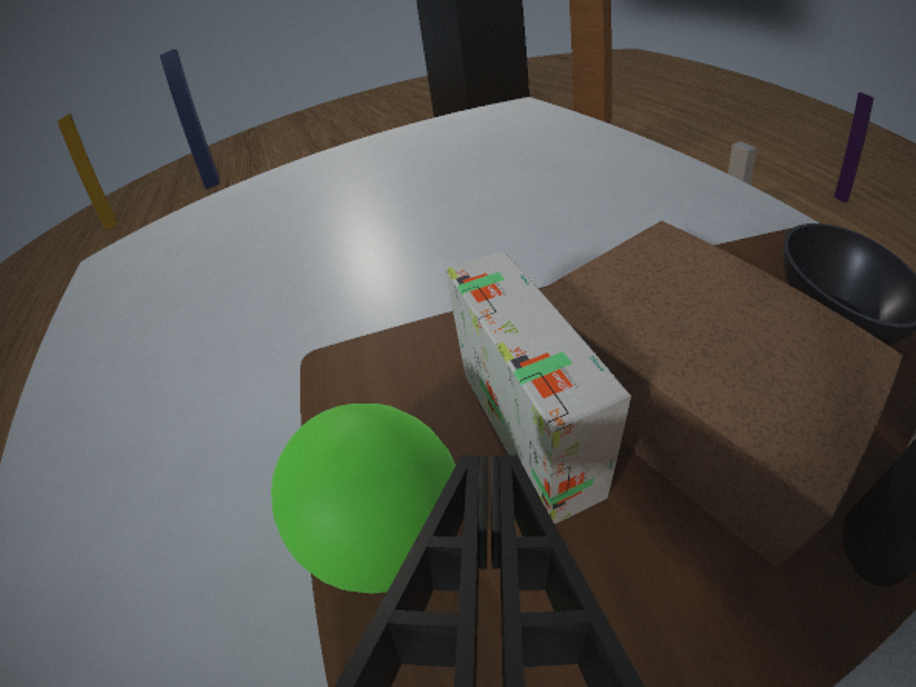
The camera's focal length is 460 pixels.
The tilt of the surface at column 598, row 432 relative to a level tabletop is 90°.
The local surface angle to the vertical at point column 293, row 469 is 63°.
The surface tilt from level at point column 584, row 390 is 0°.
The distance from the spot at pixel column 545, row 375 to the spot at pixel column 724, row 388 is 0.07m.
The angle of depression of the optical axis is 43°.
